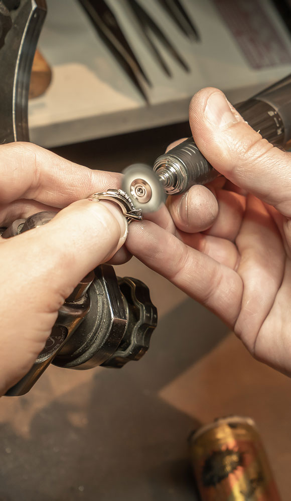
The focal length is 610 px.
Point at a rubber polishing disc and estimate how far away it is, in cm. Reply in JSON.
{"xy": [143, 187], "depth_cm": 23.6}
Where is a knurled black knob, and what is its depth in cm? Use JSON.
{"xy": [135, 322], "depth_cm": 25.8}
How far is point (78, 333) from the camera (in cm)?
24.2
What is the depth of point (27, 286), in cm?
20.2
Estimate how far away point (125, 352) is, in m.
0.257
